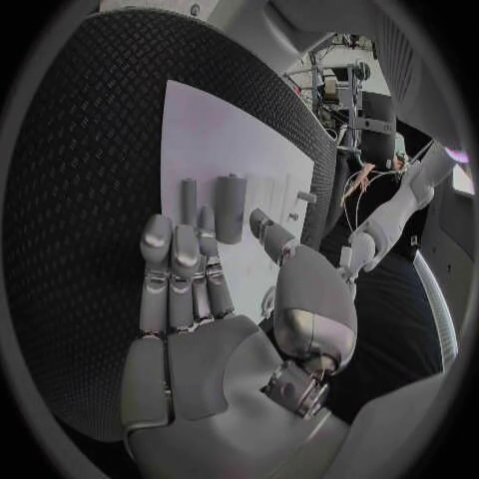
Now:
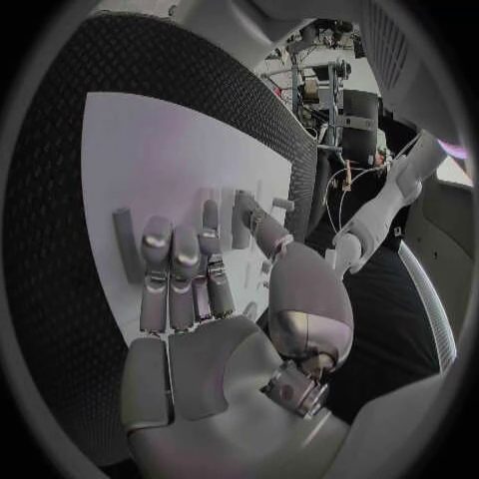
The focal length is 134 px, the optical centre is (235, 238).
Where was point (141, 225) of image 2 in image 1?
[198, 195]
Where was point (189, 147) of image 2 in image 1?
[237, 139]
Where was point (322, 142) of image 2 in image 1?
[341, 143]
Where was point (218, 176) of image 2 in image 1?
[256, 165]
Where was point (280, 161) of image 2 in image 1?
[304, 158]
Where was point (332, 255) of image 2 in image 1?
[348, 253]
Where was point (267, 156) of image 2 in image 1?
[294, 153]
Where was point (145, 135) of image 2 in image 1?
[206, 124]
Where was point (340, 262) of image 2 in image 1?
[355, 260]
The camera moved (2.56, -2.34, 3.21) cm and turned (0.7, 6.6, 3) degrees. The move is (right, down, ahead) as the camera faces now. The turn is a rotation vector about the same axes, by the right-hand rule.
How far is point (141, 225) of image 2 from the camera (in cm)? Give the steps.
Match in image 1: (198, 195)
Lens distortion: too large to triangulate
Depth ≈ 10.0 cm
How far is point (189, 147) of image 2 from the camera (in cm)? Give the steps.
Match in image 1: (237, 139)
Lens distortion: too large to triangulate
Depth ≈ 11.5 cm
